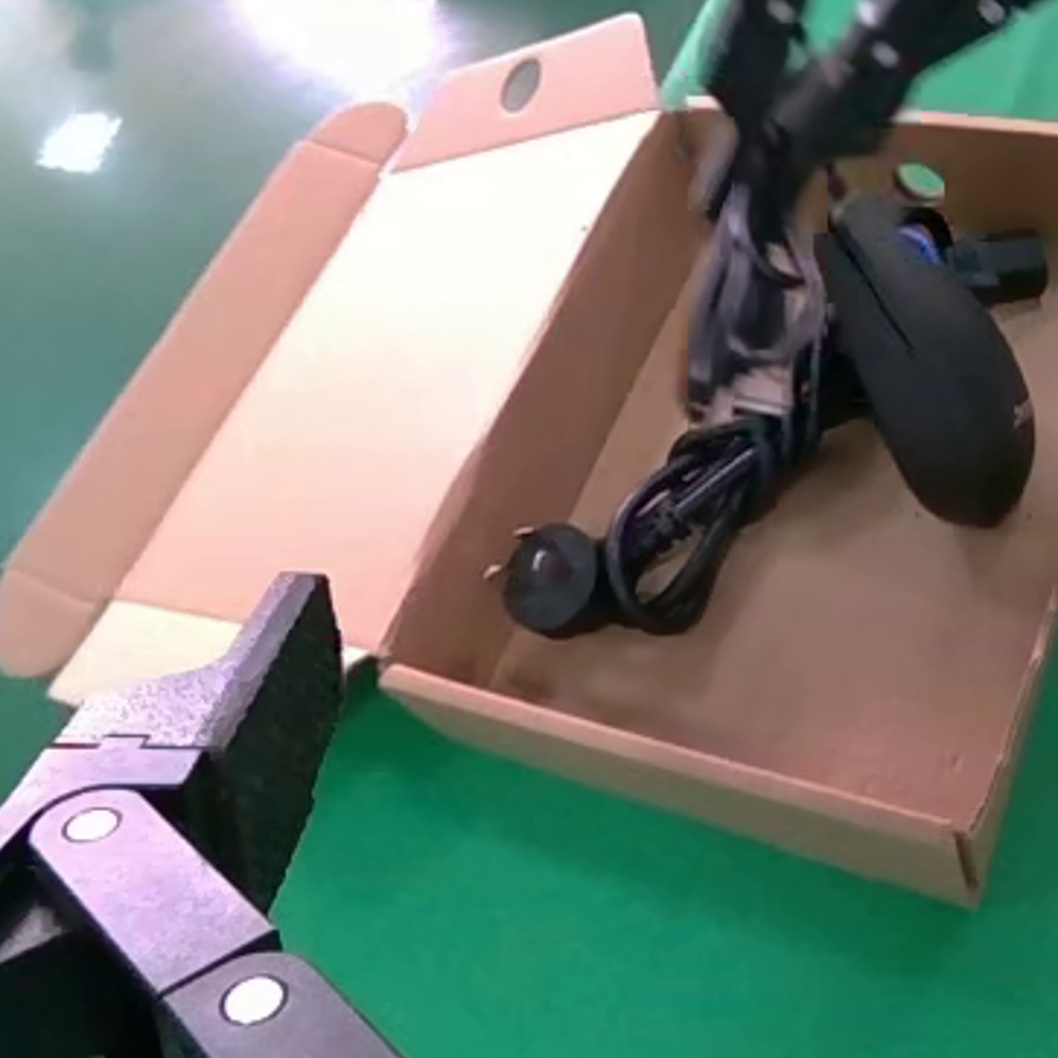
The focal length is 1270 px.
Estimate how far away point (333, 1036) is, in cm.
8.2
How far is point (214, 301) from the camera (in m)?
0.54
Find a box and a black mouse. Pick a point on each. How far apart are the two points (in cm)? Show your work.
Box: pixel (683, 759), depth: about 34.0 cm
Black mouse: pixel (931, 362), depth: about 35.0 cm
Offset in the image plane: about 12.8 cm
Depth offset = 35.0 - 34.0 = 1.0 cm
Distance = sqrt(offset in the image plane^2 + depth offset^2) = sqrt(12.8^2 + 1.0^2) = 12.8 cm
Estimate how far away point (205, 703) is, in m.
0.13
